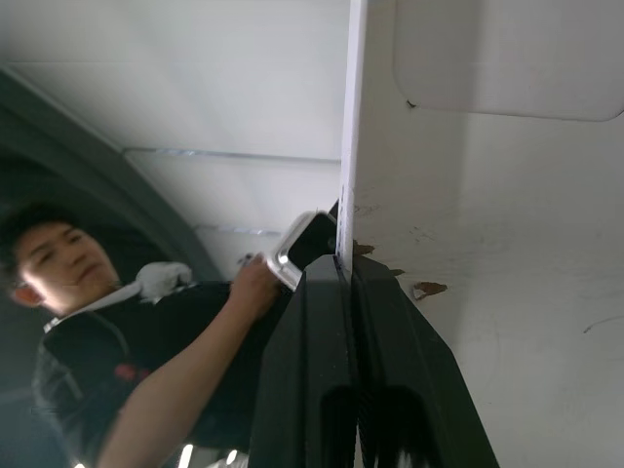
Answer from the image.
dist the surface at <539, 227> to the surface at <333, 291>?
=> As the crow flies, the surface at <539, 227> to the surface at <333, 291> is 7.7 cm.
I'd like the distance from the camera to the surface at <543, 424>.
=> The surface at <543, 424> has a depth from the camera of 12.3 cm.
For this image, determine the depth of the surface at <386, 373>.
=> The camera sees the surface at <386, 373> at a depth of 6.2 cm.
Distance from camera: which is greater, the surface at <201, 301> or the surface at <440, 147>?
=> Between the surface at <440, 147> and the surface at <201, 301>, the one that lies farther from the camera is the surface at <201, 301>.
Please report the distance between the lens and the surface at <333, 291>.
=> From the viewpoint of this photo, the surface at <333, 291> is 7.8 cm away.
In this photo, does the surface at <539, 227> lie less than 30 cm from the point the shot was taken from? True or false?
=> True
